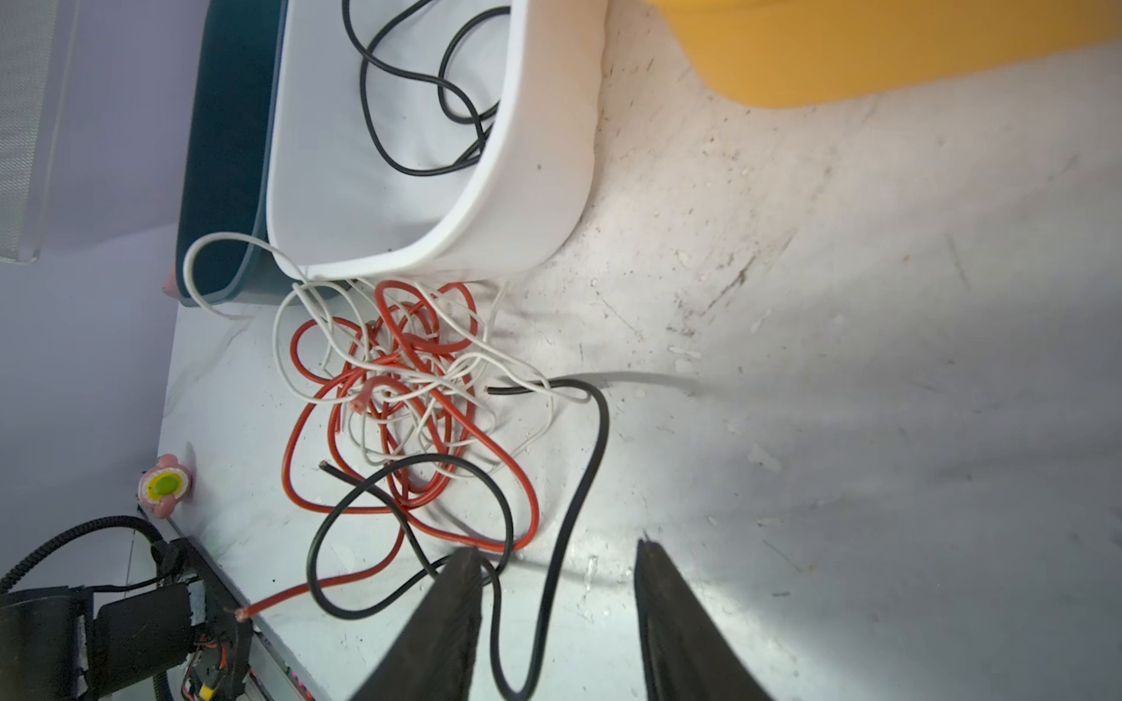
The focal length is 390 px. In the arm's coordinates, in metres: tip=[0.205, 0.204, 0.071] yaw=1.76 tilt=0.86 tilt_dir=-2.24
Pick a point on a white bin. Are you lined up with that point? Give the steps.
White bin: pixel (360, 220)
Going straight down, the gripper lands at: (646, 511)
Offset right in the picture ≈ -0.151 m
Offset up in the picture ≈ 0.131 m
Picture right, in the arm's axes = (cos(yaw), sin(yaw)) = (cos(1.76), sin(1.76)) = (-0.188, 0.982)
Picture up, in the arm's axes = (-sin(yaw), cos(yaw)) = (-0.982, -0.188)
Move = offset right × picture right + offset up × picture up = -0.151 × (-0.188, 0.982) + 0.131 × (-0.982, -0.188) = (-0.100, -0.173) m
Goal = tip + move = (0.205, 0.204) + (-0.100, -0.173) = (0.105, 0.031) m
Distance to move = √((-0.100)² + (-0.173)²) = 0.200 m
Lined up (within 0.02 m)? 0.200 ≥ 0.02, so no
